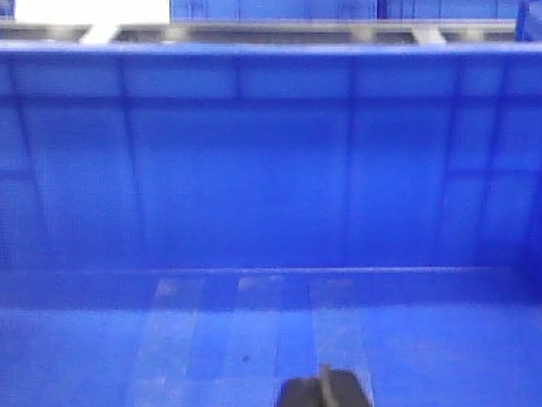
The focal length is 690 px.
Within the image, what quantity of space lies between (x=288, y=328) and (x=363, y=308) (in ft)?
0.166

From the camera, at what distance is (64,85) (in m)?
0.418

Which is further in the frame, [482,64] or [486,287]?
[486,287]

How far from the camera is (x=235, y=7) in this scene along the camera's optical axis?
4.106ft

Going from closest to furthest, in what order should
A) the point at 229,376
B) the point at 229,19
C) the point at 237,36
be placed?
the point at 229,376 → the point at 237,36 → the point at 229,19

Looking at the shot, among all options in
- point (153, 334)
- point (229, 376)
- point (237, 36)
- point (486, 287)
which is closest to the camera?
point (229, 376)

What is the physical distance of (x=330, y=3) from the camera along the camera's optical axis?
123.7 centimetres

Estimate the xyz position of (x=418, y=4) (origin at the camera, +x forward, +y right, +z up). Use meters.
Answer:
(1.431, 0.304, 0.407)

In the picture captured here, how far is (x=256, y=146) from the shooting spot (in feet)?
1.411

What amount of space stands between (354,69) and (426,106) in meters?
0.050

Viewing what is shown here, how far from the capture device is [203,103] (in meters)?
0.419

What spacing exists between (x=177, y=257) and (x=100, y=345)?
8.2cm

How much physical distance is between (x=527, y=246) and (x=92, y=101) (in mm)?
291

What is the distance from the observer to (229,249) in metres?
0.464

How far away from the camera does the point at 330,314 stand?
430mm

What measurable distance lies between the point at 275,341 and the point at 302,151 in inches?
4.62

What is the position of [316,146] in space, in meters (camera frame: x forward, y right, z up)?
(0.429, 0.028, 0.035)

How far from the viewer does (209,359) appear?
39.8 cm

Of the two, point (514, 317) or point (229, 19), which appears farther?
point (229, 19)

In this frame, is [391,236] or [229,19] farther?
[229,19]

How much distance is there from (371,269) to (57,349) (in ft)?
0.674

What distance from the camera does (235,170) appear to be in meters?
0.438

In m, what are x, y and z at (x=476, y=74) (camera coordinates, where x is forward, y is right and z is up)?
(0.405, 0.121, 0.076)
